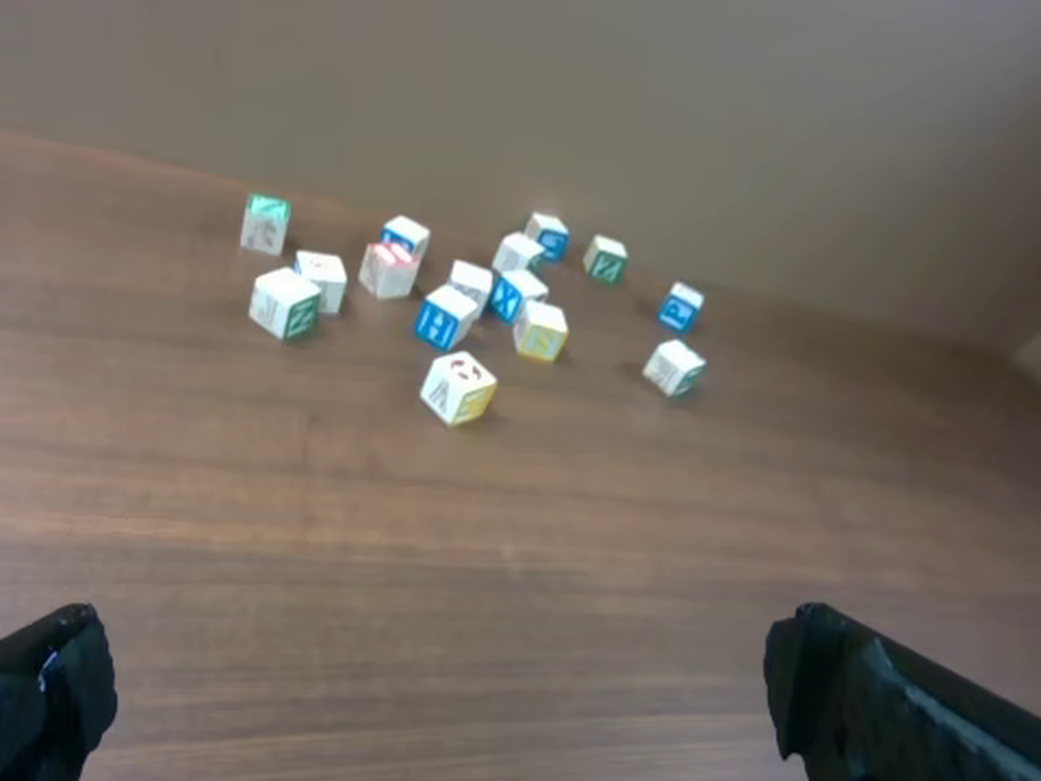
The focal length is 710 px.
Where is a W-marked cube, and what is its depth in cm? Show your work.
Position in the image: (543, 333)
Edges: (534, 359), (547, 304)
Apparent span = sqrt((547 - 534)^2 + (359 - 304)^2) = 57 px
True span: about 4.1 cm
Distance = focal length * true span / apparent span = 710 * 4.1 / 57 = 51.1 cm
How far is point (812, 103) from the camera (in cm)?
64.3
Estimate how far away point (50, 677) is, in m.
0.082
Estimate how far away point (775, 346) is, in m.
0.694
